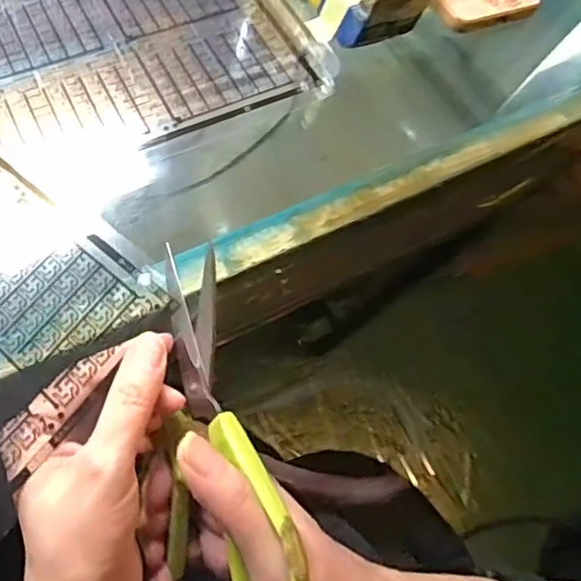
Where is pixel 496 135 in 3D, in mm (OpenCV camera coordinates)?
(124, -101, 407)

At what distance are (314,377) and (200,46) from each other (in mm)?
866

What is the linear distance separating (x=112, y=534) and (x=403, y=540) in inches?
16.55

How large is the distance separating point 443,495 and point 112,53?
1006 millimetres

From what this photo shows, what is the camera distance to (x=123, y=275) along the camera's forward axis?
285mm

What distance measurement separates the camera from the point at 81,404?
265 millimetres

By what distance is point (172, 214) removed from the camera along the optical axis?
1.096 ft

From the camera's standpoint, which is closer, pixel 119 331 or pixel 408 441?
pixel 119 331

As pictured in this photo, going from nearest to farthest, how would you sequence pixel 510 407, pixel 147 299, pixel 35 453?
pixel 35 453, pixel 147 299, pixel 510 407

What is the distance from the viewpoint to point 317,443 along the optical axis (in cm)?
114.7

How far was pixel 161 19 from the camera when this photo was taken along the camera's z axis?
373 mm

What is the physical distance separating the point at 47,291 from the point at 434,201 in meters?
0.870

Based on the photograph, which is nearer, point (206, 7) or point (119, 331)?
point (119, 331)

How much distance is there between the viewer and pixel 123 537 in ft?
0.823

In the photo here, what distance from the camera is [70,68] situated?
339mm

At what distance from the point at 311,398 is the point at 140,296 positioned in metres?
0.905

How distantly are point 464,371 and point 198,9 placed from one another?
93.4 cm

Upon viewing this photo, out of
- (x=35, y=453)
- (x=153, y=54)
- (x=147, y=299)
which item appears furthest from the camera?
(x=153, y=54)

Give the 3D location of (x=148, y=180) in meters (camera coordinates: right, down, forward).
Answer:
(-0.081, -0.062, 0.326)

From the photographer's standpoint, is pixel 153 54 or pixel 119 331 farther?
pixel 153 54

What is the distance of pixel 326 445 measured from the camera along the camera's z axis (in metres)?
1.154

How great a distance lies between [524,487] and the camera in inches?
46.97

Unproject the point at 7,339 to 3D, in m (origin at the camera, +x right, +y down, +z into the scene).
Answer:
(-0.134, 0.024, 0.267)
